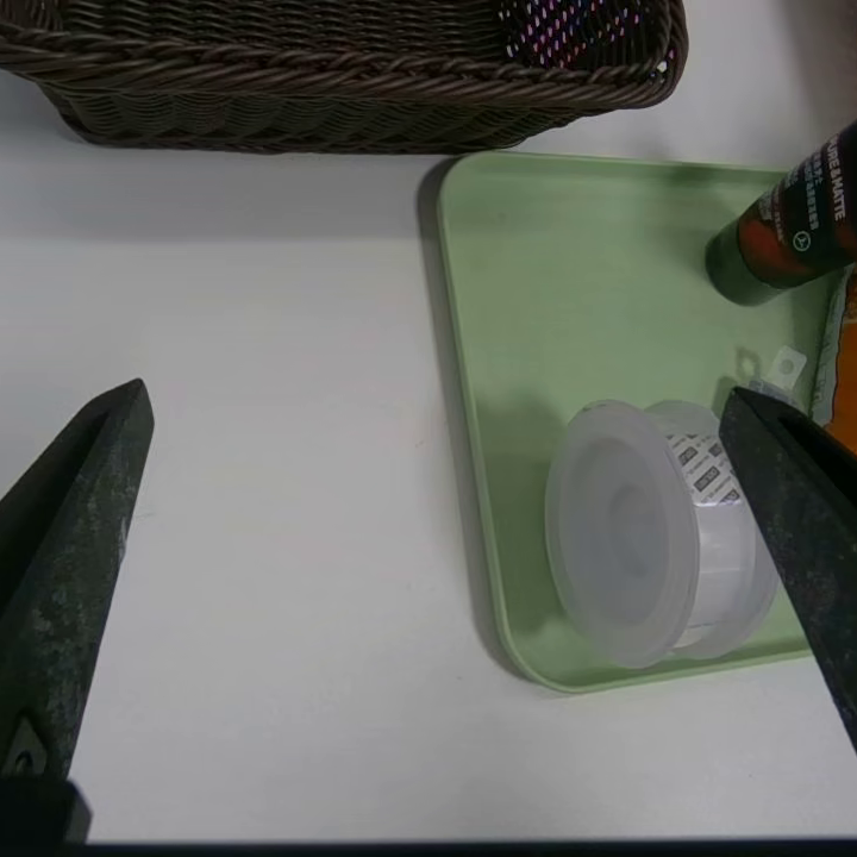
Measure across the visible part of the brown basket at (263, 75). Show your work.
True span ≈ 26.0 cm
Opposite edges: (22, 76), (679, 76)
Span in the image = 679 - 22 = 657 px
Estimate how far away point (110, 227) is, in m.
0.351
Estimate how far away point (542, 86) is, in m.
0.306
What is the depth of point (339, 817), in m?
0.307
